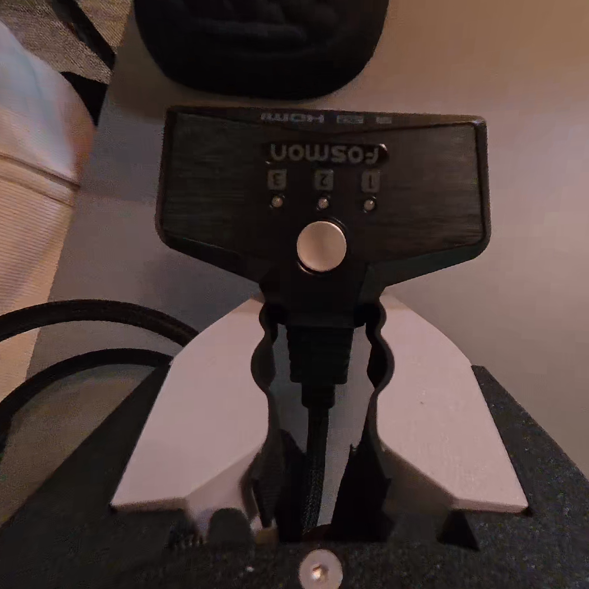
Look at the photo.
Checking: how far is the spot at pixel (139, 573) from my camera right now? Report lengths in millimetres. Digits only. 49
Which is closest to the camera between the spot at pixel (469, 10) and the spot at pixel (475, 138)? spot at pixel (475, 138)
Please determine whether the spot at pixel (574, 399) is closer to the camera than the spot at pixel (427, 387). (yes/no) No.
